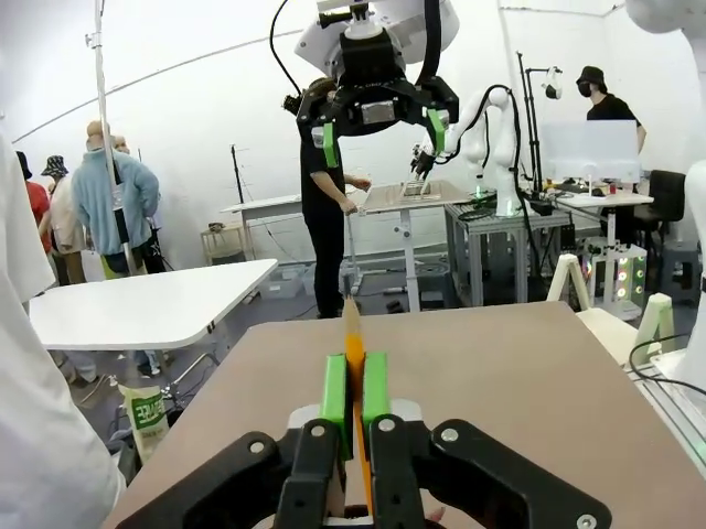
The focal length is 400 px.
Prompt: For the log: distance between the pencil at (353, 363) and the spot at pixel (103, 476)? Use centimetres.
Response: 52 centimeters

Prompt: What distance separates the spot at pixel (103, 476) from the camera? Use centimetres.
Response: 44 centimeters

Prompt: How far is the spot at pixel (257, 252) from the spot at pixel (152, 84)? Use centimetres.
Response: 243 centimeters

Prompt: depth of the pencil at (353, 363)
Use centimetres.
Response: 15 centimeters

Prompt: For this image, is the spot at pixel (660, 157) less than 200 centimeters away from the camera? Return a boolean.
Response: false

Prompt: Please tell me the depth of the spot at pixel (152, 84) as seen from the camera. Use centimetres.
Response: 394 centimeters

